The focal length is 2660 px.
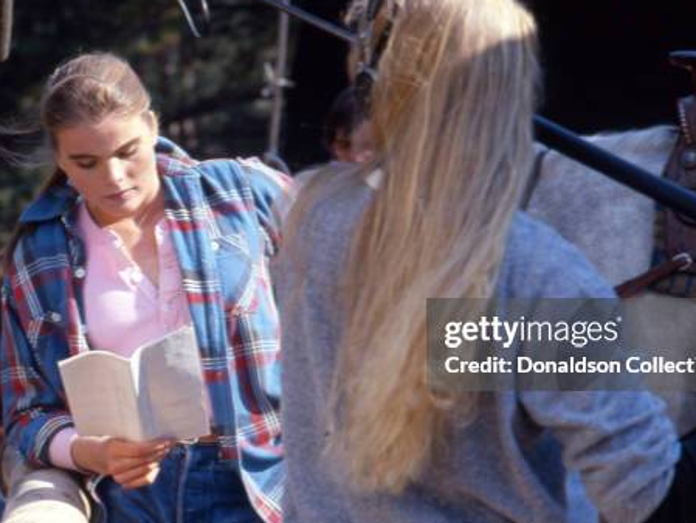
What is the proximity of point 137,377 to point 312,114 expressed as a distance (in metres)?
9.96

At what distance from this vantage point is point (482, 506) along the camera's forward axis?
3.16 metres

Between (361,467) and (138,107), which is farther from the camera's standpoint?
(138,107)

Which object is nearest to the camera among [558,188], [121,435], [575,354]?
[575,354]

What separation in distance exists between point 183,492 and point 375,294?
6.70 ft

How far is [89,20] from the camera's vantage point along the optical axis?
20.7m

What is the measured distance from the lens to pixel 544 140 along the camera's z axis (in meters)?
3.51

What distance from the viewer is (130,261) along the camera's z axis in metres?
5.36

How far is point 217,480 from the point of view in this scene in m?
5.13

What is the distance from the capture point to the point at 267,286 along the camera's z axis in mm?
5404

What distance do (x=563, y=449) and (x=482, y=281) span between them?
24 centimetres

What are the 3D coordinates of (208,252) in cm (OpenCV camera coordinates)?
(-28, -2, 529)

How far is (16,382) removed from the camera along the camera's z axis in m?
5.36

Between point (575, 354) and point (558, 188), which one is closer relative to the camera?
point (575, 354)

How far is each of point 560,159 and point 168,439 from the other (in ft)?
6.56

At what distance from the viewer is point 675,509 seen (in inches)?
123

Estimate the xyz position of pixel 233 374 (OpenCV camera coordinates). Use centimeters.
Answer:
(-22, 22, 518)

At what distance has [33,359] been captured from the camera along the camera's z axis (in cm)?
532

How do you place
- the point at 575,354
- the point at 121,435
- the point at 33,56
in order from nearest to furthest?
1. the point at 575,354
2. the point at 121,435
3. the point at 33,56

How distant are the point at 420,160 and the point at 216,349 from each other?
81.6 inches

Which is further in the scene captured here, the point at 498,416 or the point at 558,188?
the point at 558,188

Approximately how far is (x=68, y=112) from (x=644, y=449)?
8.21ft

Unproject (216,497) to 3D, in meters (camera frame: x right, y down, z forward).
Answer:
(-0.25, 0.45, 5.12)
